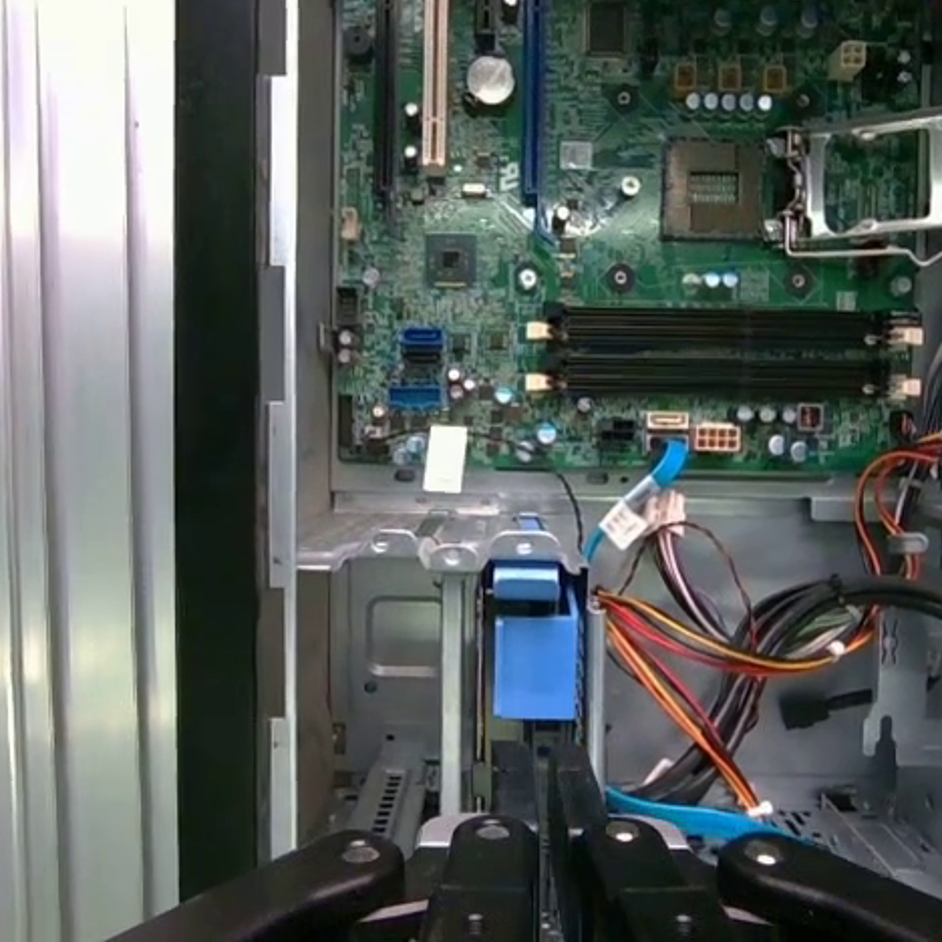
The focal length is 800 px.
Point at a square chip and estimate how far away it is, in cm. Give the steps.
Location: (709, 176)
Edges: (710, 239), (716, 140)
Size in pixels = sqrt((716 - 710)^2 + (239 - 140)^2) = 99 px
Actual size ≈ 4.1 cm
Distance from the camera = focal length * actual size / size in pixels = 800 * 4.1 / 99 = 33.1 cm
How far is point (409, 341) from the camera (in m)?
0.330
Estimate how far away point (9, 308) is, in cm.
35.6
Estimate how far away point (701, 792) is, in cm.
28.7
